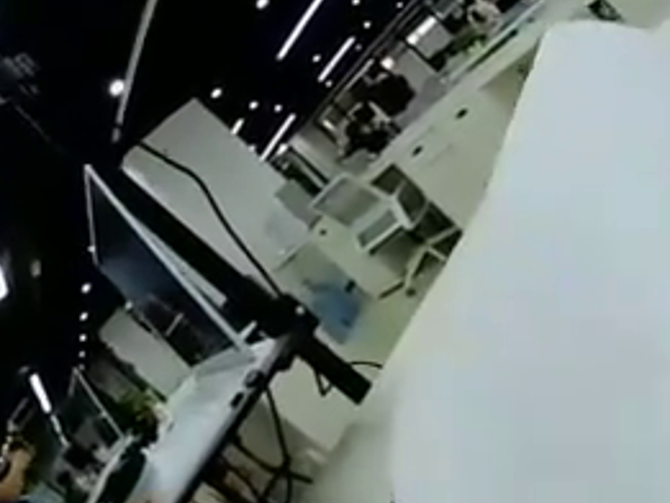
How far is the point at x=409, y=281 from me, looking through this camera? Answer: around 355.9 cm
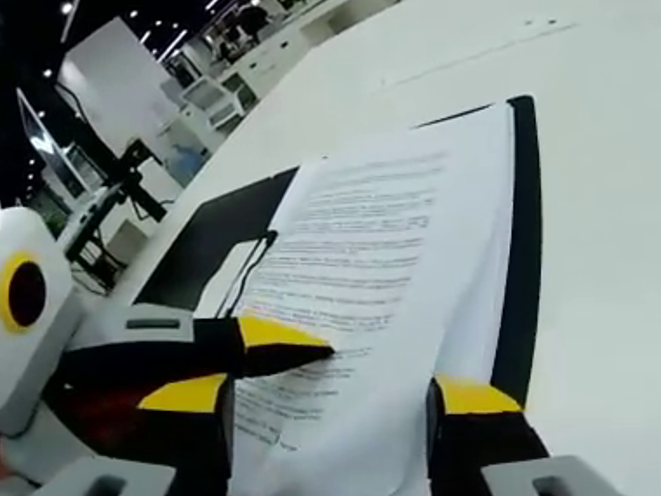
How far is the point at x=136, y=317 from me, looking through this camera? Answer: around 15.8 cm
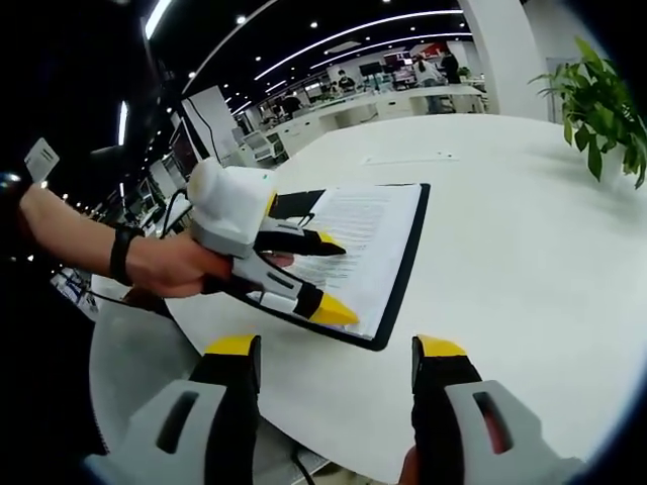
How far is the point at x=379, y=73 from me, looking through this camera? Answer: around 395.7 cm
